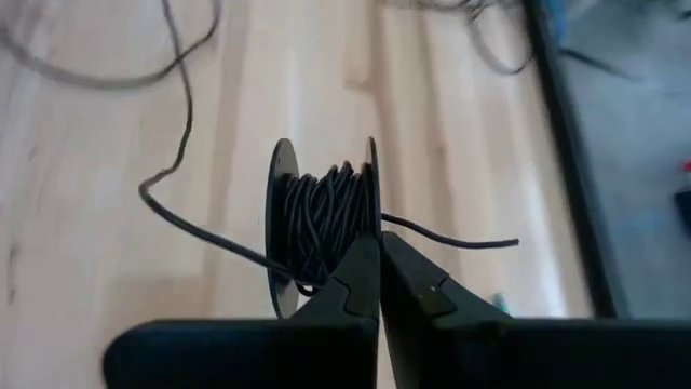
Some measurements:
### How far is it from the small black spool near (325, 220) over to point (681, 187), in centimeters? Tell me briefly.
Estimated: 296.0 cm.

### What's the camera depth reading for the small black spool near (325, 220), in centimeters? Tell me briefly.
The camera is 12.5 cm from the small black spool near (325, 220).

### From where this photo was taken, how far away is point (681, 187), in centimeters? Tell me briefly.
It's about 217.8 cm away.

